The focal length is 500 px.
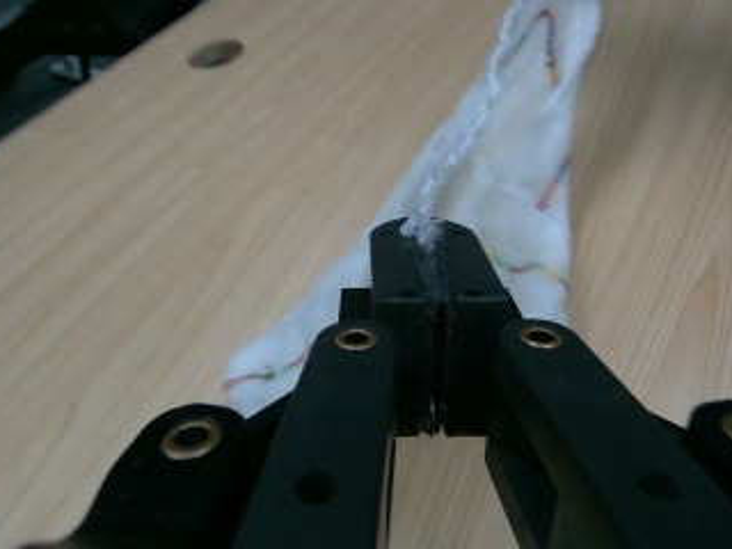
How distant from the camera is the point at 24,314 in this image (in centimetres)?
27.4

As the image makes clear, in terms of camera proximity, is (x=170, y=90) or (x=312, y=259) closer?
(x=312, y=259)

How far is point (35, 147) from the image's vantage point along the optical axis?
1.244 feet

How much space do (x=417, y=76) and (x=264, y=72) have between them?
0.126 meters

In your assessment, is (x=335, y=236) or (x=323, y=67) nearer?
(x=335, y=236)

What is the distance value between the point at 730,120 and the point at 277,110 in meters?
0.292

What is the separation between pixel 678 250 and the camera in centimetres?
23.4

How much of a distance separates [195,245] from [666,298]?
0.800 ft

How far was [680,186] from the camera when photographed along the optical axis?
0.849ft

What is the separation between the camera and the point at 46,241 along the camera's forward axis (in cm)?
30.9

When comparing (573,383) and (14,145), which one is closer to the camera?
(573,383)

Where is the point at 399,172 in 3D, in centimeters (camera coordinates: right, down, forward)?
(2.0, -6.1, 29.9)

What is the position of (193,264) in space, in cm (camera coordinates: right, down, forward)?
(-9.5, -0.6, 27.8)

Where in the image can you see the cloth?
[522, 172]

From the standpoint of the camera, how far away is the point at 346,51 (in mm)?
401

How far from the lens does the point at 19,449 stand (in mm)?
223

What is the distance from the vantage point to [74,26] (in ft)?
3.614

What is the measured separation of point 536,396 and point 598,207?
22.5cm
